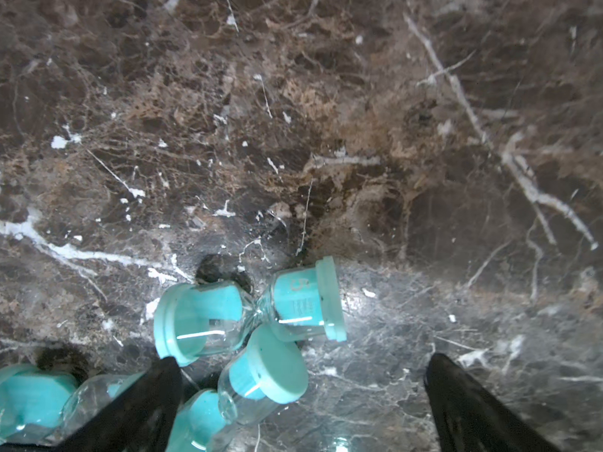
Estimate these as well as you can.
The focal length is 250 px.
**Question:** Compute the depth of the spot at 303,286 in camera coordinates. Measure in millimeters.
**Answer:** about 133 mm

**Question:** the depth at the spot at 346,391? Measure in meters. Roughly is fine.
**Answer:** about 0.18 m

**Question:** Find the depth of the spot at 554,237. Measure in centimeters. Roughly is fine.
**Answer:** about 16 cm

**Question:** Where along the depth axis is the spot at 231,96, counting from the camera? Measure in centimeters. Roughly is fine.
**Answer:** about 15 cm

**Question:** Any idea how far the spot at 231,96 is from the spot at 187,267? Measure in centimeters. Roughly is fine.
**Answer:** about 11 cm

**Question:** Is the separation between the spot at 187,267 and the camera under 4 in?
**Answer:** nope

